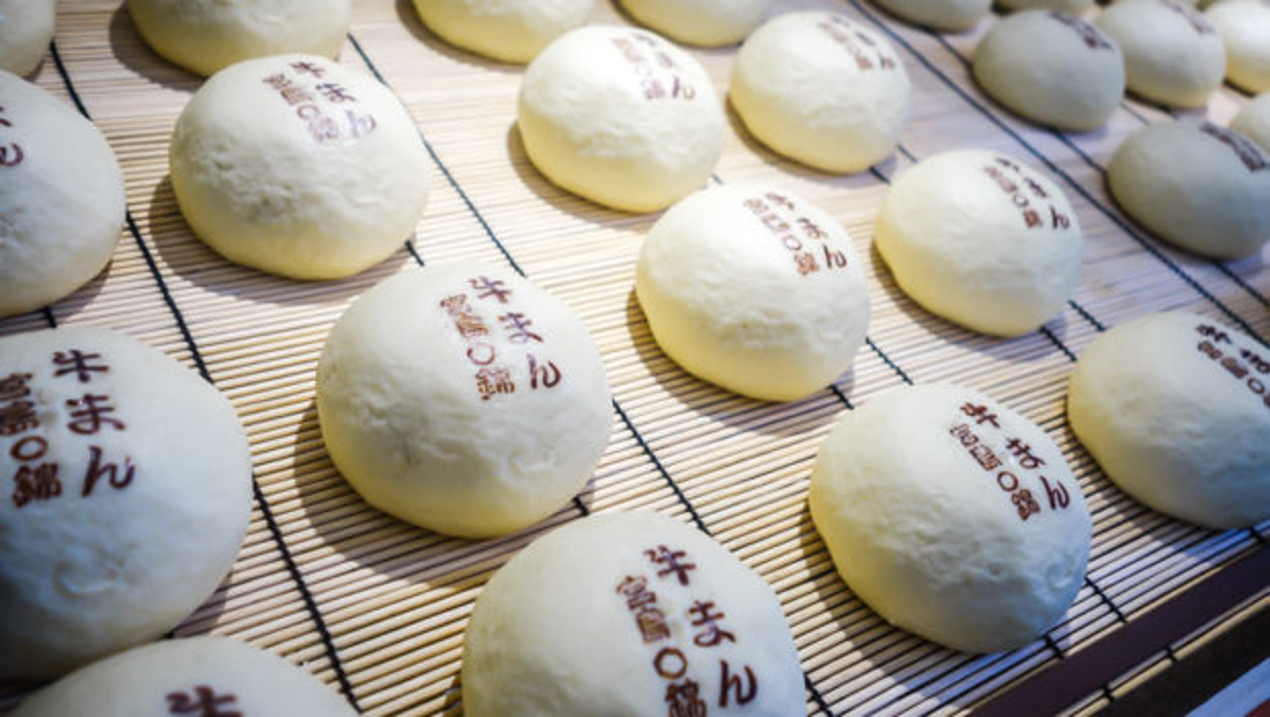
- width of the round white bun @ 463,400 in scene (centimetres): 9.8
- the round white bun @ 463,400 z-depth (centimetres): 32.9
